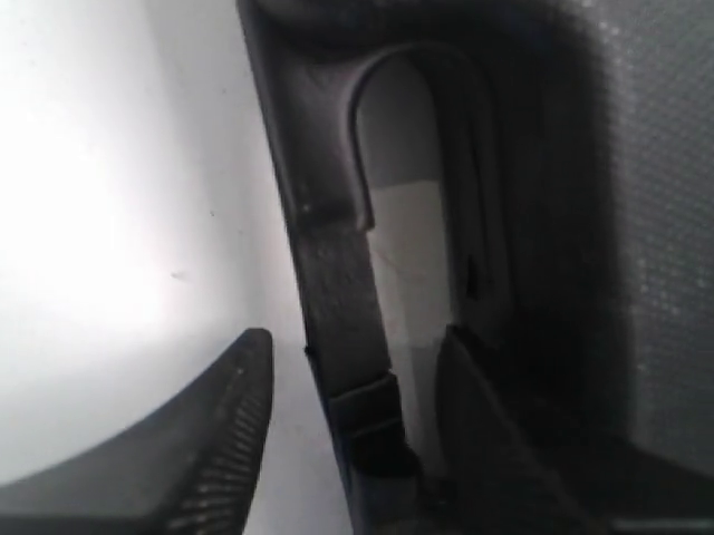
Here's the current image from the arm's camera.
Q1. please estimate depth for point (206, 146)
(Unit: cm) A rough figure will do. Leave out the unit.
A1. 13

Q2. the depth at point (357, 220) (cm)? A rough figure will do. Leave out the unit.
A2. 10

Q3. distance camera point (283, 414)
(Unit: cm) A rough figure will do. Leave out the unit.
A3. 15

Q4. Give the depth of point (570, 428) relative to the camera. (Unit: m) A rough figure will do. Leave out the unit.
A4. 0.08

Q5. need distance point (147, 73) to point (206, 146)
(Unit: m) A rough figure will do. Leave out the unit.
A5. 0.02

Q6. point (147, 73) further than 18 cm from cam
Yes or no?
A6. no

